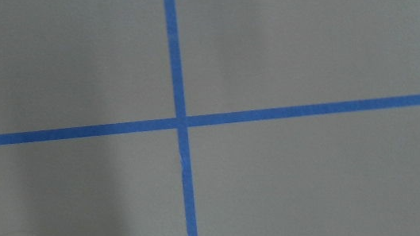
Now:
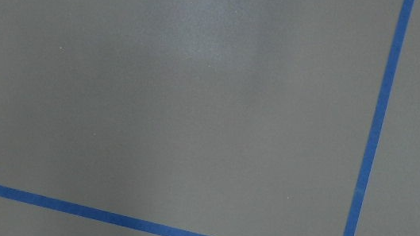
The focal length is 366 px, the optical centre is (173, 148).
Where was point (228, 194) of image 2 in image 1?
[49, 85]
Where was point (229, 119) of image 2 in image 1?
[22, 13]
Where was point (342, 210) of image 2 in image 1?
[163, 62]
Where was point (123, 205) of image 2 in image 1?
out of view
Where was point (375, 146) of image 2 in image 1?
out of view
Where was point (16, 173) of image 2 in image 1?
out of view
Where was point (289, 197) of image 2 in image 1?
[108, 67]
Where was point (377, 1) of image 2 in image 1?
out of view
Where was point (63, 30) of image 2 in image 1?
out of view
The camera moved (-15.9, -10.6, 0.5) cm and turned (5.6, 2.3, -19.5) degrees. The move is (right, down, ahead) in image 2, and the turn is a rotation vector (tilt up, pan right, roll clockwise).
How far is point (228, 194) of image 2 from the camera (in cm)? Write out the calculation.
Same point in image 1: (49, 85)
Lens distortion: small
With the camera's turn undone = (49, 85) rotated by (-5.6, -2.3, 19.5) degrees = (57, 80)
Disparity in x = 57 - 228 = -171 px
Pixels from centre = 57 - 173 = -116 px
Depth = (focal length * move right - pixels from centre * move ahead) / disparity = (366 * (-15.9) - (-116) * 0.5) / (-171) = (-5819.4 - (-58)) / (-171) = -5761.4 / (-171) = 33.7 cm
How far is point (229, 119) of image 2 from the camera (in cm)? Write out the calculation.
Same point in image 1: (22, 13)
Lens distortion: small
With the camera's turn undone = (22, 13) rotated by (-5.6, -2.3, 19.5) degrees = (58, 7)
Disparity in x = 58 - 229 = -171 px
Pixels from centre = 58 - 173 = -115 px
Depth = (focal length * move right - pixels from centre * move ahead) / disparity = (366 * (-15.9) - (-115) * 0.5) / (-171) = (-5819.4 - (-57.5)) / (-171) = -5761.9 / (-171) = 33.7 cm
